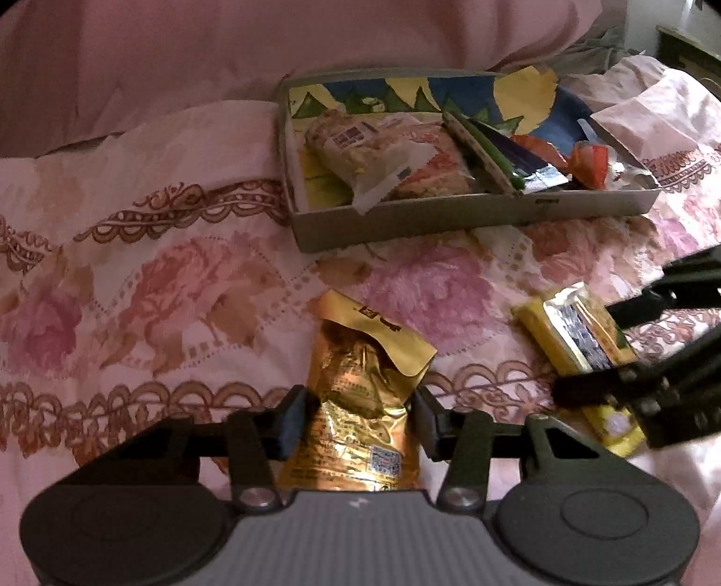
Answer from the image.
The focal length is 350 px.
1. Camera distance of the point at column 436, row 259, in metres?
I'd say 0.224m.
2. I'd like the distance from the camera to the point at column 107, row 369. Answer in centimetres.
Its depth is about 17.1cm.
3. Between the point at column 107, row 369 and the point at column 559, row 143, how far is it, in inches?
The distance is about 18.6in.
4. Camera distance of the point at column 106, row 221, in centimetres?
Somewhere near 20.7cm.
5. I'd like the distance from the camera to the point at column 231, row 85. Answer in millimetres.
The point at column 231, row 85 sits about 419mm away.
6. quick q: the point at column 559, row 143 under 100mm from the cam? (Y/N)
N.
